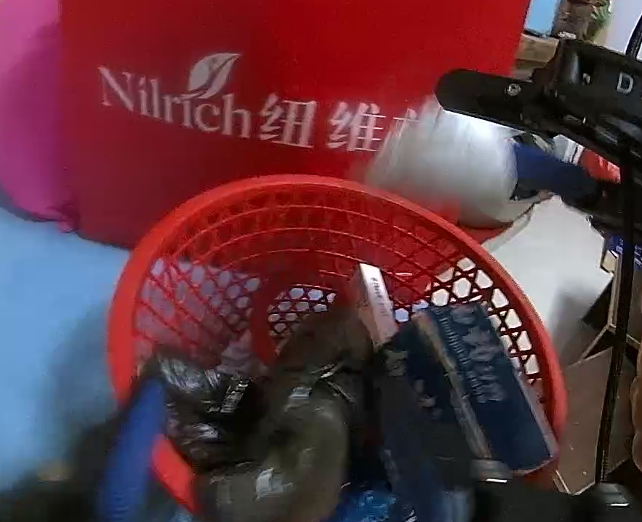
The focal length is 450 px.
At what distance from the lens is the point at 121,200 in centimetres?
36.0

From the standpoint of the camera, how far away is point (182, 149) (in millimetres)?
311

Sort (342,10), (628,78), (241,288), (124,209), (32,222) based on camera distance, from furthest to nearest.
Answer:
(32,222), (124,209), (241,288), (342,10), (628,78)

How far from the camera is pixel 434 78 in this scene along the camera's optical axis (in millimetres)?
278

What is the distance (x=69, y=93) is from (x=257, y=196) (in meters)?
0.190

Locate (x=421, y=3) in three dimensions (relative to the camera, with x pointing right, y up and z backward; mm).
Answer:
(66, 157, -238)

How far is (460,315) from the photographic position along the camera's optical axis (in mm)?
215

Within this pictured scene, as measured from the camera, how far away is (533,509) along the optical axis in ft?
0.229

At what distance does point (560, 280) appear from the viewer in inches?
50.37

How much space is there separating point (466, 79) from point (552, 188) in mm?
77

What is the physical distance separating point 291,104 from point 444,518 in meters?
0.258

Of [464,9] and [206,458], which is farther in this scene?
[464,9]

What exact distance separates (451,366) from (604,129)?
121 millimetres

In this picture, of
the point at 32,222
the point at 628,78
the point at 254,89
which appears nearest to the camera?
the point at 628,78

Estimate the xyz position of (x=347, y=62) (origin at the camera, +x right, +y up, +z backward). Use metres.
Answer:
(0.019, 0.125, -0.261)

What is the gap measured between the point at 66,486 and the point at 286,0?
0.255 metres

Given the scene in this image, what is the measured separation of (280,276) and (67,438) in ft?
0.629

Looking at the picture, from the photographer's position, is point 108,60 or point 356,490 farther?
point 108,60

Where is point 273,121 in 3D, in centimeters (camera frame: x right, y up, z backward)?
(-3.1, 9.3, -28.7)

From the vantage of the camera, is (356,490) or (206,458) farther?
(356,490)

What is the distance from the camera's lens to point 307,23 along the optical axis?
0.788ft

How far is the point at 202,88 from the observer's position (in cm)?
27.3

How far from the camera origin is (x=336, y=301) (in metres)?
0.334
